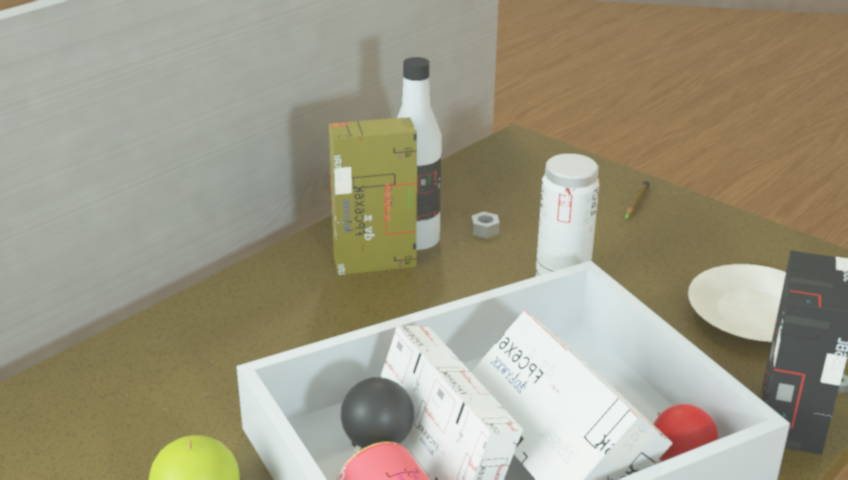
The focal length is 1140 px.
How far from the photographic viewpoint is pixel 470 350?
1182 mm

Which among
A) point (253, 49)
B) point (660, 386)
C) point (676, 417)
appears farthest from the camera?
point (253, 49)

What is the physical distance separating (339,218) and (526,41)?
2579 millimetres

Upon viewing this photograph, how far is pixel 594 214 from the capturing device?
4.128 ft

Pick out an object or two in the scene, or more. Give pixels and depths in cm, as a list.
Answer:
- ball (377, 412): 99.5 cm
- pencil (637, 198): 147.6 cm

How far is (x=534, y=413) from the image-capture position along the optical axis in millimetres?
1006

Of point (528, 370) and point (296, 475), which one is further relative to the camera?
point (528, 370)

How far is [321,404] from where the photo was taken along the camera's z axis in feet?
3.67

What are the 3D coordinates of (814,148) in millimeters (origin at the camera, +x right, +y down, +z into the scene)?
(1062, -249, 3101)

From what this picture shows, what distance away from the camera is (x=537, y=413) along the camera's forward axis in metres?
1.00

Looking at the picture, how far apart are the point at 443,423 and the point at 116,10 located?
0.54 meters

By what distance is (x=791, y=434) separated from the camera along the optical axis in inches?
42.19

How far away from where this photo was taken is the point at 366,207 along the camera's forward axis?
1292 millimetres

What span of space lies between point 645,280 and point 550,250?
0.13 m

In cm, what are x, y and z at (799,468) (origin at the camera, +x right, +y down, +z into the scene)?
(34.9, 21.2, 105.8)

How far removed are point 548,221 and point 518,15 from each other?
2817mm

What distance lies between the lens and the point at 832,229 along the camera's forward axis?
273.1 centimetres

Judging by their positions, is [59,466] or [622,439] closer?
[622,439]
